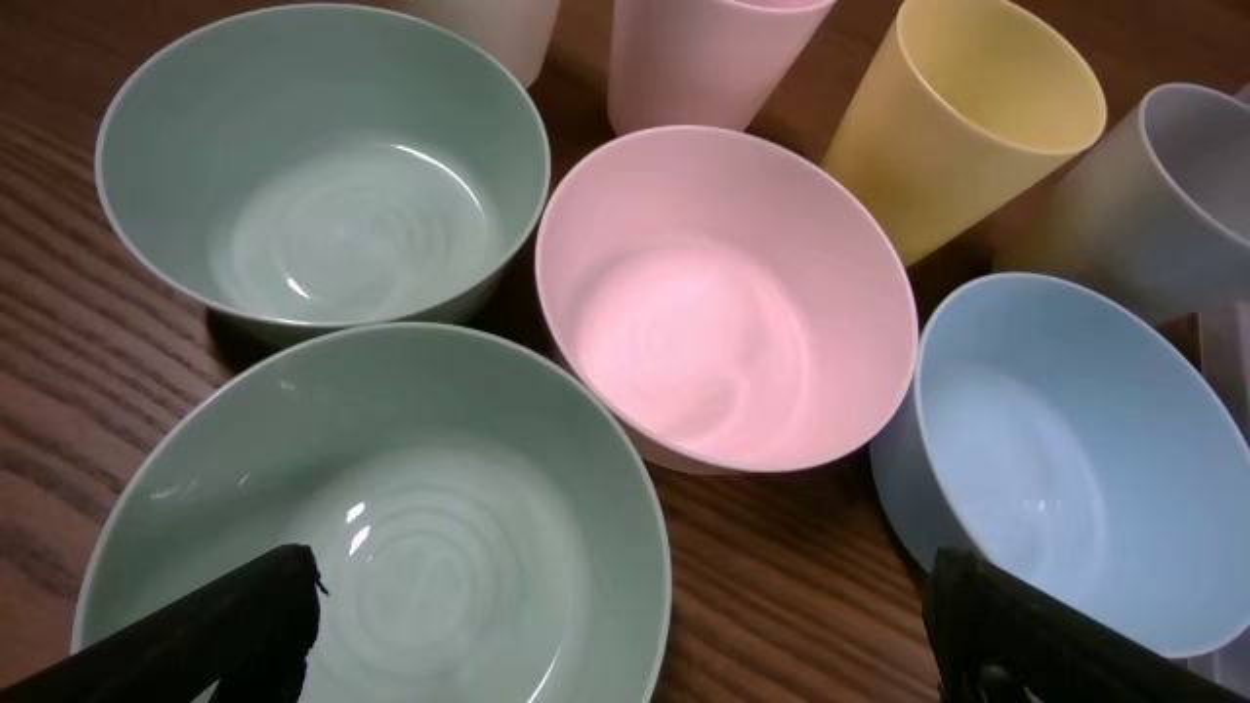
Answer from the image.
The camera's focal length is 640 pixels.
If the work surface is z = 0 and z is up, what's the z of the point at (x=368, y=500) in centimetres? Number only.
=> 0.0
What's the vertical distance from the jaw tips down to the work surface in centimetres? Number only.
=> 9.9
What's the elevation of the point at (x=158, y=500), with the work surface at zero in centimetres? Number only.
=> 4.2
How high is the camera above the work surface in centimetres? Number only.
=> 19.7
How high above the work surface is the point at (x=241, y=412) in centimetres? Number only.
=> 4.0
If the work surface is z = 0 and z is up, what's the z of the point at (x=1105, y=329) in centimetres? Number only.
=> 4.2
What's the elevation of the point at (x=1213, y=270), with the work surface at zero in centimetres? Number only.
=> 7.1
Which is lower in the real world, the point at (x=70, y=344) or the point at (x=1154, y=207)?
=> point at (x=70, y=344)
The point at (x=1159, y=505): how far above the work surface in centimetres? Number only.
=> 2.4
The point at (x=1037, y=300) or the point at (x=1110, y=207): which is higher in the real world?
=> point at (x=1110, y=207)
